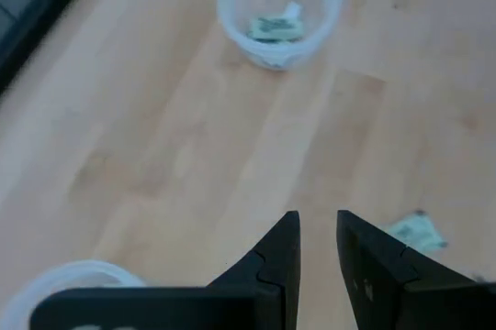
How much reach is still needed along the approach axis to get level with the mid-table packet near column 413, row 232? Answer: That'd be 11 centimeters.
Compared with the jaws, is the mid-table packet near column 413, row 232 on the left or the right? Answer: Right, as far as I can tell.
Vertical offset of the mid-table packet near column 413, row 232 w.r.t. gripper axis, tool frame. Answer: Nudge it 8 centimeters down.
